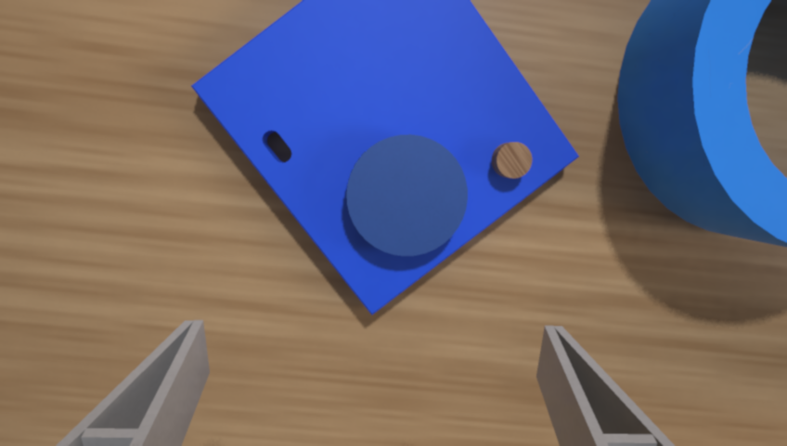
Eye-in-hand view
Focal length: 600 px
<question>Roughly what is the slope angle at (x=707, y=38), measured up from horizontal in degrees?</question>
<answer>0</answer>
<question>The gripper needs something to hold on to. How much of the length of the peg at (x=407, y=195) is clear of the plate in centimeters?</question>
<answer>1</answer>
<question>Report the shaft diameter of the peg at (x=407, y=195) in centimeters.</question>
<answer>4</answer>
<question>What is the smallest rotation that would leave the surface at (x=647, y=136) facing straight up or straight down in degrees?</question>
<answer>90</answer>
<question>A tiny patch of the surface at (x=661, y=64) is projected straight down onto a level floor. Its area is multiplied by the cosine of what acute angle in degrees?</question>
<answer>90</answer>
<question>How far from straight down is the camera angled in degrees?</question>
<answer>8</answer>
